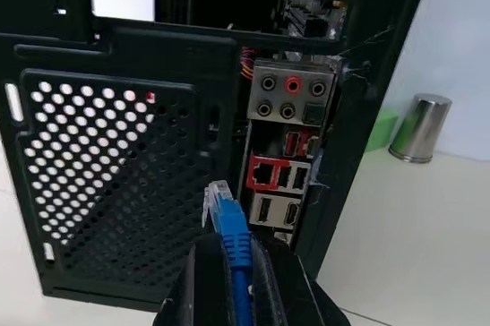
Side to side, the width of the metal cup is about 4.9 cm.
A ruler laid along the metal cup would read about 9.3 cm.
